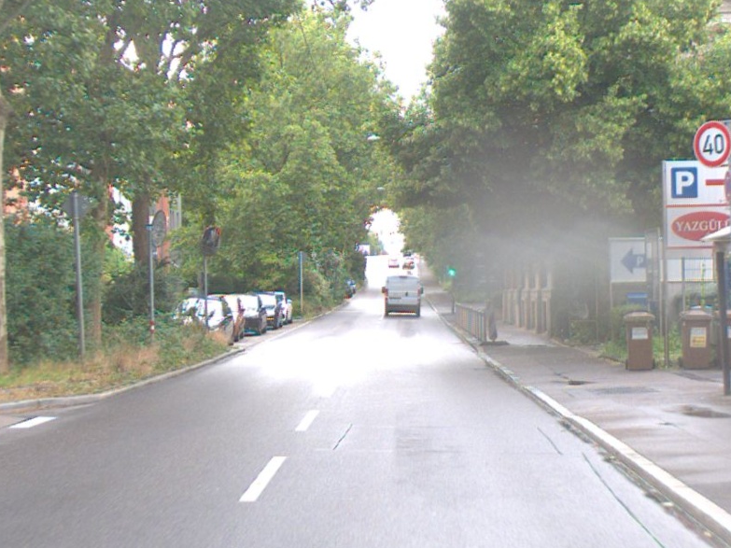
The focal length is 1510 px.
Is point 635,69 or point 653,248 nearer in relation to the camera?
point 653,248

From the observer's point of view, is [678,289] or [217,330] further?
[217,330]

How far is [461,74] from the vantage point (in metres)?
40.5

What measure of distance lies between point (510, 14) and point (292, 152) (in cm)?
3676

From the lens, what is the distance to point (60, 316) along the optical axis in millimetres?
26568

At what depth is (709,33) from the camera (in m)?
41.4

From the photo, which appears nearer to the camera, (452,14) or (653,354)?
(653,354)

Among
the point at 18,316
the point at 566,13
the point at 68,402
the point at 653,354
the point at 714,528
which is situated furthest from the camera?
the point at 566,13

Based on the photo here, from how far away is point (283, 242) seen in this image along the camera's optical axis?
77181mm

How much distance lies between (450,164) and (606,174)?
14.9 ft

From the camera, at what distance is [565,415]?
19.1 metres

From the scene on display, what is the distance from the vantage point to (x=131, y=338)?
3088cm

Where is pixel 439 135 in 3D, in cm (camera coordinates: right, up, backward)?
(205, 364, -4171)

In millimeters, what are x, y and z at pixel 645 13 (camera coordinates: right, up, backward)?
(7181, 6367, -38448)

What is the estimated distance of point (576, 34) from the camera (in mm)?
38509

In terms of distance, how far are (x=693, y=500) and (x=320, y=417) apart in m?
8.08

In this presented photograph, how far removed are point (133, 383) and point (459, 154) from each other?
16985mm

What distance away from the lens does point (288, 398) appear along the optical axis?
884 inches

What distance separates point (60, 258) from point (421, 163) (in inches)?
648

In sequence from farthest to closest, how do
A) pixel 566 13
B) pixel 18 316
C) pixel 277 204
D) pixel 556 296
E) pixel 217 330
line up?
pixel 277 204
pixel 556 296
pixel 217 330
pixel 566 13
pixel 18 316

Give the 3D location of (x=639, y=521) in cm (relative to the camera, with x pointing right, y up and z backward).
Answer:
(189, -163, -1029)

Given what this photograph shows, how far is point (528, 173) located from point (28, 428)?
23.0 metres

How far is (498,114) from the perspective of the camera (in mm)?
39139
